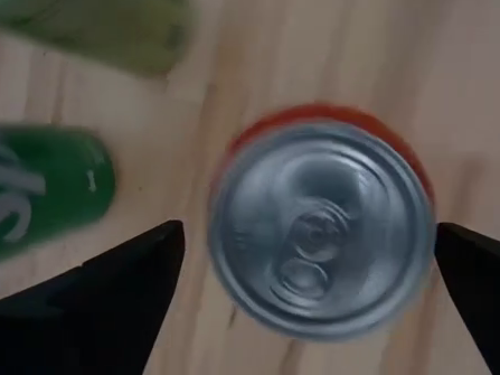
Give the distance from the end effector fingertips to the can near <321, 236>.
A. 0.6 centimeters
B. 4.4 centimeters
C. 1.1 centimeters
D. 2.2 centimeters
D.
